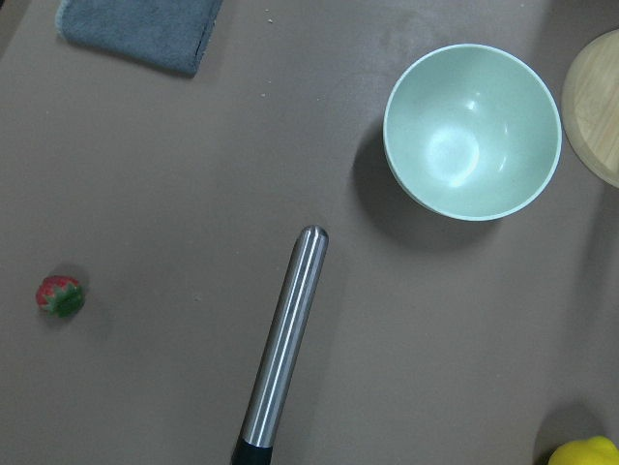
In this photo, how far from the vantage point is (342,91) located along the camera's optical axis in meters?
0.387

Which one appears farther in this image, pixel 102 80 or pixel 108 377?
pixel 102 80

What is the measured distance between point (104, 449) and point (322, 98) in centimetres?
33.6

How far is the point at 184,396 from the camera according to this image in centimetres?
35.7

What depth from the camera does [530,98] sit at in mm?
345

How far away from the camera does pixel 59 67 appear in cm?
37.9

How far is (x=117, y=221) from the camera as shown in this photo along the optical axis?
36.8 centimetres

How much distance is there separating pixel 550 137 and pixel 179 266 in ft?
1.007

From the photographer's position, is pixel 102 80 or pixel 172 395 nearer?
pixel 172 395

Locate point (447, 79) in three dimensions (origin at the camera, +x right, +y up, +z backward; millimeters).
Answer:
(110, 121, -359)

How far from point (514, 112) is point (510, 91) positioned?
17 mm

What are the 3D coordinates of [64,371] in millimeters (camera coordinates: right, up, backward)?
(-196, -112, -355)

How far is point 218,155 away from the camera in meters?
0.377

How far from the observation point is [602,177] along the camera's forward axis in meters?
0.387

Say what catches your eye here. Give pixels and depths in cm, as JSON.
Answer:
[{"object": "pale-green bowl", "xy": [473, 131], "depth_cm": 37.5}]

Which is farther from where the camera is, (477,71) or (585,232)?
(585,232)

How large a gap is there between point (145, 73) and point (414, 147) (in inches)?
9.30

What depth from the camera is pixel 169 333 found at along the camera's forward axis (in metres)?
0.361
